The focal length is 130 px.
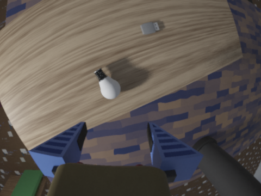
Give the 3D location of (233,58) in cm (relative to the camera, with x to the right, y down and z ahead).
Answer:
(26.7, -10.3, 25.9)

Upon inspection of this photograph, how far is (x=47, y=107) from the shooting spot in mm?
203

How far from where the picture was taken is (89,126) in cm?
22.6

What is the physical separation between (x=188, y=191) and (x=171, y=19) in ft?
8.42

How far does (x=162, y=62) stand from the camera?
22.5 centimetres

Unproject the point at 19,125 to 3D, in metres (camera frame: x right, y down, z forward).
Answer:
(-0.223, 0.055, 0.197)

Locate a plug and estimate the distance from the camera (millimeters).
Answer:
(149,28), 198 millimeters

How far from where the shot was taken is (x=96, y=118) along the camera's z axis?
22.6 cm

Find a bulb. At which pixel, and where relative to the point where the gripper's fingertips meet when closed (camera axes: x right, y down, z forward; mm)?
(107,85), offset (-19, -48, 60)

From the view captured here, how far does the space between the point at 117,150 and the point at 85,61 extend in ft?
0.58

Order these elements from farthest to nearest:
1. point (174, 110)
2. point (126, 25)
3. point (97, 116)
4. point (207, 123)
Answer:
1. point (207, 123)
2. point (174, 110)
3. point (97, 116)
4. point (126, 25)

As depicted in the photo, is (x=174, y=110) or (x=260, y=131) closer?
(x=174, y=110)

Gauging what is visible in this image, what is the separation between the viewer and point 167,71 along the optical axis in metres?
0.23

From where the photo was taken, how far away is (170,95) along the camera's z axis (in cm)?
24.4

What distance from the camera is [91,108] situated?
0.721 feet

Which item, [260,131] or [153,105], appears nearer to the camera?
[153,105]

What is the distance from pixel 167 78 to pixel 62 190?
0.743ft

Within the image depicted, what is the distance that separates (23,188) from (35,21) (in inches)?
61.69

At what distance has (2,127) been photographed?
94.6cm
